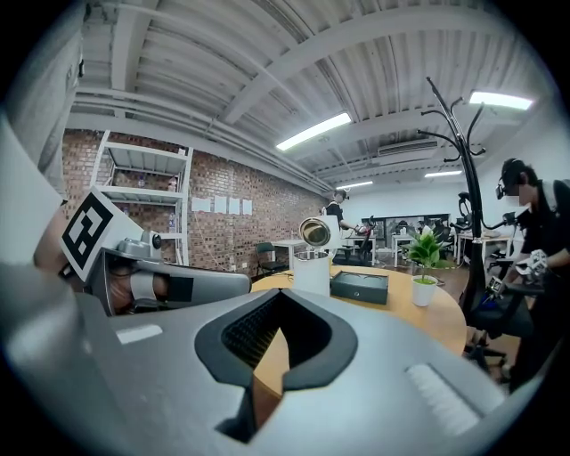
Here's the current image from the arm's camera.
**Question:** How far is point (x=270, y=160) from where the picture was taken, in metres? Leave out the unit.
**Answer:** 2.782

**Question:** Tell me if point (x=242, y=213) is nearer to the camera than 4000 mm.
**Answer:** yes

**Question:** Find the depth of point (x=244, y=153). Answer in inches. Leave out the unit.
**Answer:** 100.0

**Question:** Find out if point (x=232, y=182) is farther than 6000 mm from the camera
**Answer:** no

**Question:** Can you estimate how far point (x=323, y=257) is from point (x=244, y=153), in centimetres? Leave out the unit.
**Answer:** 277.9

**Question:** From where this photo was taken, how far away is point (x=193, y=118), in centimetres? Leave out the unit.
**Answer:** 148.7

